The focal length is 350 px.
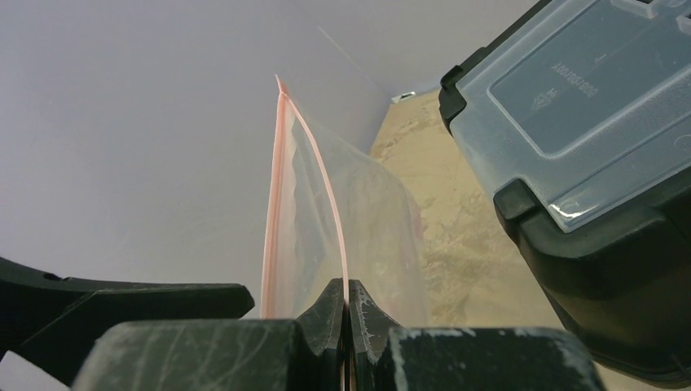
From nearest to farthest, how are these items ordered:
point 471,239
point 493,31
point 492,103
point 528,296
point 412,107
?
point 492,103, point 528,296, point 471,239, point 493,31, point 412,107

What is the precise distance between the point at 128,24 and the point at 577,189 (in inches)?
22.46

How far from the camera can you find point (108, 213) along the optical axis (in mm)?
467

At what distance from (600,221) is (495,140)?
71mm

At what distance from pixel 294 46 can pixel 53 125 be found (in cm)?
37.6

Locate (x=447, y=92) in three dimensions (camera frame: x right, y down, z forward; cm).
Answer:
(6.6, -7.4, 24.3)

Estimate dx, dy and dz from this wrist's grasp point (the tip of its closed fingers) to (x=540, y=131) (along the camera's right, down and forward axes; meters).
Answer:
(0.094, -0.069, 0.025)

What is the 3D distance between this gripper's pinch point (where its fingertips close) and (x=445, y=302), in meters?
0.29

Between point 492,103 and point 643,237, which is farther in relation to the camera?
point 492,103

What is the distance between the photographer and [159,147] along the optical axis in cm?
50.2

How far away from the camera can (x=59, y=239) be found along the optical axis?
0.44 meters

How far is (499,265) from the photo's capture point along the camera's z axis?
1.249 ft

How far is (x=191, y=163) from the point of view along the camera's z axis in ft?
1.73

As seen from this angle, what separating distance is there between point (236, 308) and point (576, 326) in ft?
0.59

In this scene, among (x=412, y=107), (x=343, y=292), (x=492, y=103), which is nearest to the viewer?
(x=343, y=292)

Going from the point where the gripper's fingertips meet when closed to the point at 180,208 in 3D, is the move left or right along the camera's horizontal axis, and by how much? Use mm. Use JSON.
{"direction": "left", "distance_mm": 250}

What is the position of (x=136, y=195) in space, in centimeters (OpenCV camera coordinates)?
(-29.8, -0.7, 48.7)

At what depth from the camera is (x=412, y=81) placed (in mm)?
679

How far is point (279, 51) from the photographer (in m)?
0.61

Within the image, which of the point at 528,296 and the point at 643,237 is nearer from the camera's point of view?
the point at 643,237

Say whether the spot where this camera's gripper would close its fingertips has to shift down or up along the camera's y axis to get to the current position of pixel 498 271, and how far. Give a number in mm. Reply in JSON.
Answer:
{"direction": "down", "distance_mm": 41}

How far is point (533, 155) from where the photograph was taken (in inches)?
6.57

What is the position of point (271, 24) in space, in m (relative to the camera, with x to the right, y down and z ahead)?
(-0.137, -0.300, 0.600)

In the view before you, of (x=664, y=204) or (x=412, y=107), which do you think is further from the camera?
(x=412, y=107)

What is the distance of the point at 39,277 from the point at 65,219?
38.0 cm

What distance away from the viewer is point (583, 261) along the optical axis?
0.437 feet

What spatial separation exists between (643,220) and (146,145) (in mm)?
544
